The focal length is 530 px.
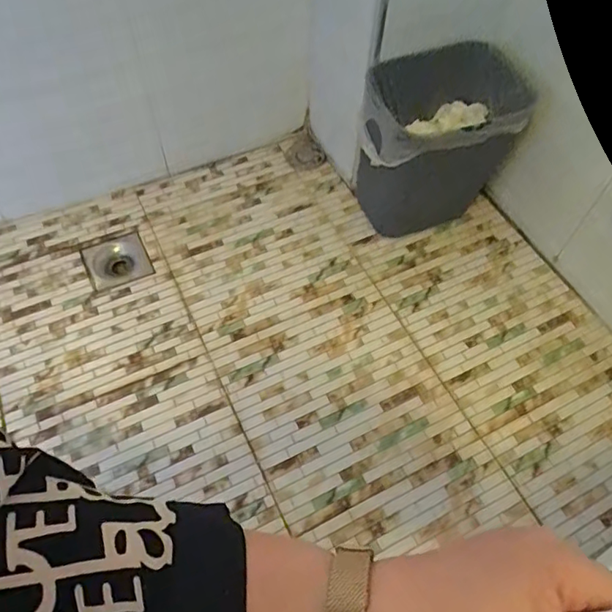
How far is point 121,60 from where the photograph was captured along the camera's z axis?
0.778 m

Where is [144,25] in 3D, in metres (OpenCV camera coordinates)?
(-0.225, -0.390, 0.736)

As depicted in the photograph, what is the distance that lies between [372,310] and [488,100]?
0.395 meters

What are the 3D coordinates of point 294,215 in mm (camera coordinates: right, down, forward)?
(-21, -165, 963)

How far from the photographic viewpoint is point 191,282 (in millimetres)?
876

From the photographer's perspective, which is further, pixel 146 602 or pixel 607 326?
pixel 607 326

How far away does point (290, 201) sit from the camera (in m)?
0.980

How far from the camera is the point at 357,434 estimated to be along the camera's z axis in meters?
0.749

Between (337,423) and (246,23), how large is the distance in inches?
25.75

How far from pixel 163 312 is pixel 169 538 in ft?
2.175

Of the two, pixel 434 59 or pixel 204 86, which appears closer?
pixel 434 59

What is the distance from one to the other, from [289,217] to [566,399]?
543 millimetres

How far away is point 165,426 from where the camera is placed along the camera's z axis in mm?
750

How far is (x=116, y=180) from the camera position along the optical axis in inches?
40.72

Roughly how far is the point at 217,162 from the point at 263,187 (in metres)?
0.117

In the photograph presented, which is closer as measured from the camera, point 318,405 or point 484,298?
point 318,405

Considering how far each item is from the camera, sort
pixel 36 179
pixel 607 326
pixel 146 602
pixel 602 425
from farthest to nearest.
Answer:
pixel 36 179 → pixel 607 326 → pixel 602 425 → pixel 146 602

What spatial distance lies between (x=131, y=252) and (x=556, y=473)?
752 mm

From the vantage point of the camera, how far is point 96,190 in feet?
3.403

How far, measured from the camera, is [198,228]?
3.082 feet

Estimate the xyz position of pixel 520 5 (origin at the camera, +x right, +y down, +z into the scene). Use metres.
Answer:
(0.317, -0.444, 0.781)

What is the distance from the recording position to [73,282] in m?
0.871

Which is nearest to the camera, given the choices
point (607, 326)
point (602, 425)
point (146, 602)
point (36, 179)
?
point (146, 602)
